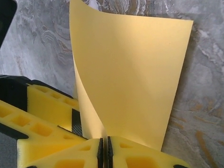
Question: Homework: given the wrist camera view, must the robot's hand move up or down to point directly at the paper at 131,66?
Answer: up

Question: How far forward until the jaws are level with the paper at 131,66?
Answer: approx. 29 mm

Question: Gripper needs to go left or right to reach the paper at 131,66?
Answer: right

